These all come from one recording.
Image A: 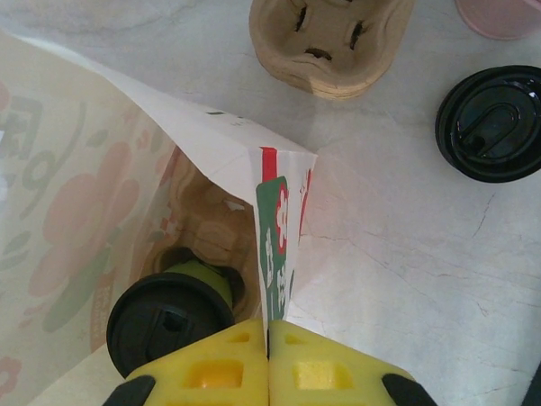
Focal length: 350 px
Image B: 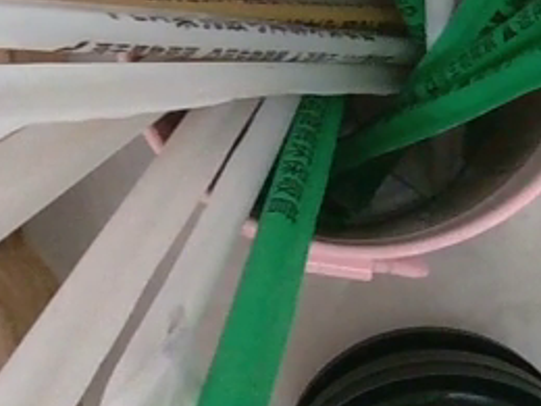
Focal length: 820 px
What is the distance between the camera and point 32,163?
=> Point 32,163 has a depth from the camera of 4.7 inches.
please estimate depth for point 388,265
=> The range from the camera to point 388,265 is 7.3 inches.
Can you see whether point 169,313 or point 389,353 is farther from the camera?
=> From the camera's viewpoint, the farther of point 169,313 and point 389,353 is point 389,353.
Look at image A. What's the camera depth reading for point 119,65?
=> In camera coordinates, point 119,65 has a depth of 13.6 inches.
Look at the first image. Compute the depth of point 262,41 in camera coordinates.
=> Point 262,41 has a depth from the camera of 9.9 inches.
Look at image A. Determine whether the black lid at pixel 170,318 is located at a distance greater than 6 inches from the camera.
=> Yes.
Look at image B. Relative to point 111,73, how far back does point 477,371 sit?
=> With point 111,73 set to zero depth, point 477,371 sits at 3.8 inches.
